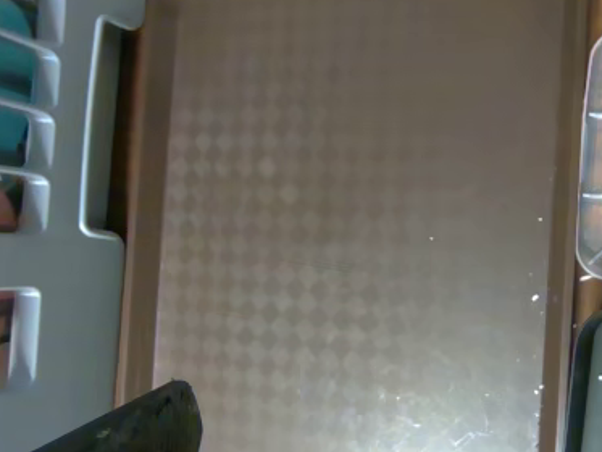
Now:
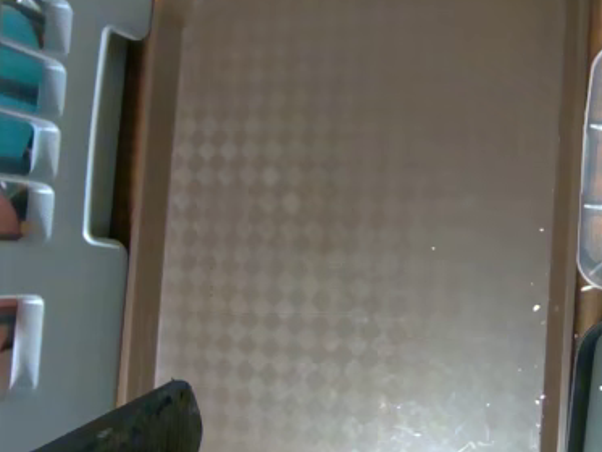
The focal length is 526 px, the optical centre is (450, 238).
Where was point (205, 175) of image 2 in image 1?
[202, 166]
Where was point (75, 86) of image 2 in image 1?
[69, 76]
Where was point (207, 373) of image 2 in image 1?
[206, 366]
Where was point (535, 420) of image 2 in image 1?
[533, 410]
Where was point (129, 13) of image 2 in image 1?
[123, 2]
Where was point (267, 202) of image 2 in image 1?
[264, 193]
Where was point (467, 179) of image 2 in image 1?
[465, 169]
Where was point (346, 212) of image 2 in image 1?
[343, 202]
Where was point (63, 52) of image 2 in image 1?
[57, 42]
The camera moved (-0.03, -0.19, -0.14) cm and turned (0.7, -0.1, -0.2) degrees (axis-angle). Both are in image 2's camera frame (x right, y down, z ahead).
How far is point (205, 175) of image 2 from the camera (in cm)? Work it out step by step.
Match in image 1: (202, 166)
Lens distortion: small
Corrected for the turn = (202, 166) rotated by (-0.7, 0.1, 0.2) degrees = (204, 172)
Shift in y = 172 − 175 = -3 px, too small to triangulate
Estimated depth ≈ 36.7 cm
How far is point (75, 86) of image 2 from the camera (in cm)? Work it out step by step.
Match in image 1: (69, 76)
Lens distortion: small
Corrected for the turn = (69, 76) rotated by (-0.7, 0.1, 0.2) degrees = (72, 82)
Shift in y = 82 − 86 = -4 px, too small to triangulate
Estimated depth ≈ 34.0 cm
